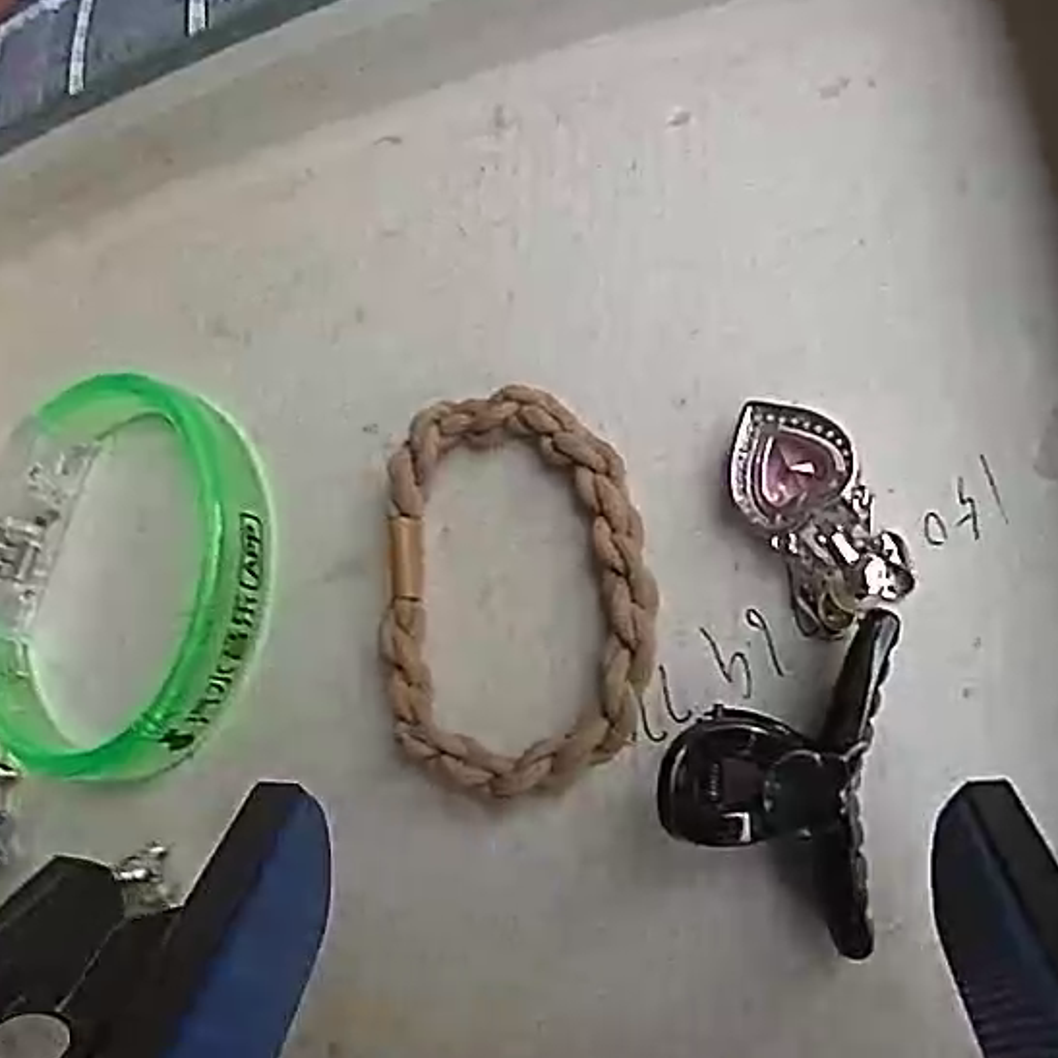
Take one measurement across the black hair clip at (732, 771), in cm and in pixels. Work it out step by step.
Physical size ≈ 2.3 cm
Edges: (663, 765), (857, 782)
Apparent size = sqrt((857 - 663)^2 + (782 - 765)^2) = 195 px
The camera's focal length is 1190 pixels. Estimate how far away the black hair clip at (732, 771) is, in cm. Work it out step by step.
Distance = focal length * physical size / apparent size = 1190 * 2.3 / 195 = 14.0 cm
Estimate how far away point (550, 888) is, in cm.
16.6
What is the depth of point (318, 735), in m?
0.188
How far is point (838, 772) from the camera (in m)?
0.137
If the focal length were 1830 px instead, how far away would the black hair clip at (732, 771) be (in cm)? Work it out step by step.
Distance = focal length * physical size / apparent size = 1830 * 2.3 / 195 = 21.6 cm
